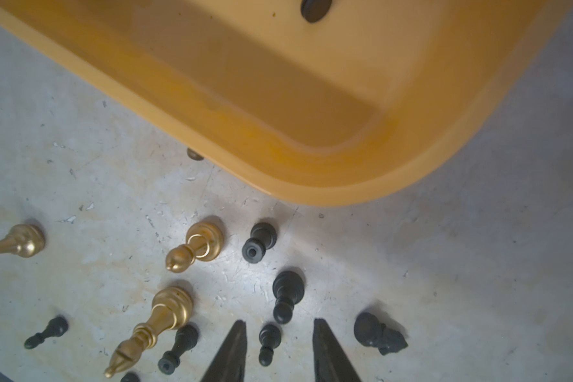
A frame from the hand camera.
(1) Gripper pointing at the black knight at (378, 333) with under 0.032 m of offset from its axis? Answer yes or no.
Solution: No.
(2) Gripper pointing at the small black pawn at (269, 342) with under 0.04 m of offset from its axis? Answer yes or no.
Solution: No.
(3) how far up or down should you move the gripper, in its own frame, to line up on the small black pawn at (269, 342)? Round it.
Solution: 6 cm down.
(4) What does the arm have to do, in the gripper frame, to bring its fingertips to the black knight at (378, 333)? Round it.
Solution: 6 cm right; 4 cm down; 2 cm forward.
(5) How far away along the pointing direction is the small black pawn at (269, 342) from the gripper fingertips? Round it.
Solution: Approx. 3 cm.
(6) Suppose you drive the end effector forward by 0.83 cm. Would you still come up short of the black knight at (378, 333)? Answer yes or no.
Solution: Yes.
